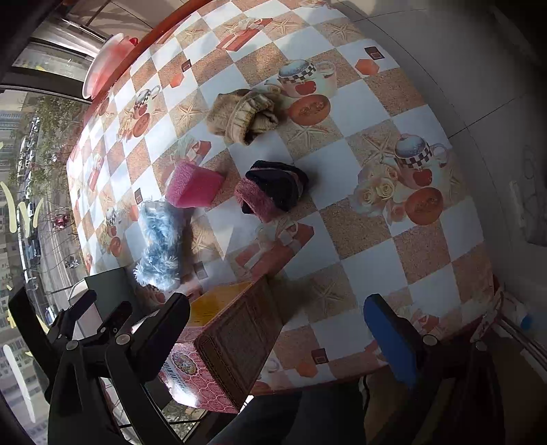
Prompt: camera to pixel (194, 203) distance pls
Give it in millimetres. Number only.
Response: 232

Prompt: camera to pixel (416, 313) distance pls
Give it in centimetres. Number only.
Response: 20.8

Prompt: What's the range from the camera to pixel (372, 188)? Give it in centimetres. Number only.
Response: 21.3

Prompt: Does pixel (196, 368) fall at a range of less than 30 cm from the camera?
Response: Yes

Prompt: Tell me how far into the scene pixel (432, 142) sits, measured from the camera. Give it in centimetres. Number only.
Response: 18.1

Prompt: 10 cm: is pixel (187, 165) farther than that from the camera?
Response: Yes

